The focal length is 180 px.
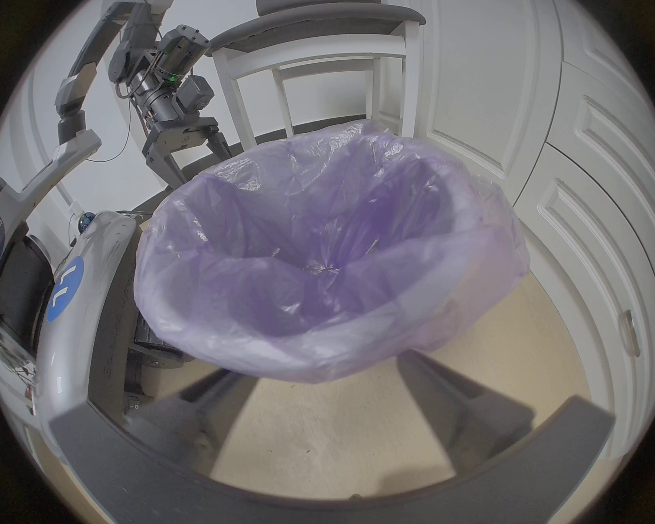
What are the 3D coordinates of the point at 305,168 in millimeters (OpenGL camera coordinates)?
(-24, 107, -183)

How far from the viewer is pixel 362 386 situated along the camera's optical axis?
0.225 metres

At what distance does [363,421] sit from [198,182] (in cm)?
35.3

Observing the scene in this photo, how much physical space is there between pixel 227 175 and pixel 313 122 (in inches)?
39.23

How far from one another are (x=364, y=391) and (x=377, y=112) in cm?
80.8

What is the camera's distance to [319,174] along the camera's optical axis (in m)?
0.184

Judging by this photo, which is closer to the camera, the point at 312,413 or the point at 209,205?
the point at 209,205

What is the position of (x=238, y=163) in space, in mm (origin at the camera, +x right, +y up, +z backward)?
(-99, 110, -169)

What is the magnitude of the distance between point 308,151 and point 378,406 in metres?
0.345

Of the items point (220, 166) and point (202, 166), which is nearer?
point (220, 166)

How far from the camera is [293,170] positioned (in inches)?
7.24

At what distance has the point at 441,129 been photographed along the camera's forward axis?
39.0 cm

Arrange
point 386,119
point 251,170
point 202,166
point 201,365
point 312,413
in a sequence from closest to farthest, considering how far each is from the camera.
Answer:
point 251,170
point 312,413
point 201,365
point 386,119
point 202,166

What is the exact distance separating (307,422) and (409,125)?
1.758ft

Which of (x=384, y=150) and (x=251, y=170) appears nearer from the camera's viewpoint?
(x=384, y=150)

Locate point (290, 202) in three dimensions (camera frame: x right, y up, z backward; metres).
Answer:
(-0.041, 0.069, -0.195)

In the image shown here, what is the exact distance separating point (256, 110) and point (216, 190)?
982 millimetres

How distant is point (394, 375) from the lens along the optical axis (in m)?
0.232

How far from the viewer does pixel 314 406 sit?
212 millimetres

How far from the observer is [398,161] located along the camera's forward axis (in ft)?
0.455

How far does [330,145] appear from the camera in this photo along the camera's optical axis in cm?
17.1

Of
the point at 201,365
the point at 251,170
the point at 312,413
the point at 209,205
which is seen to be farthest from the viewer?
the point at 201,365

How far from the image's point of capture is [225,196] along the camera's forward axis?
16.0cm
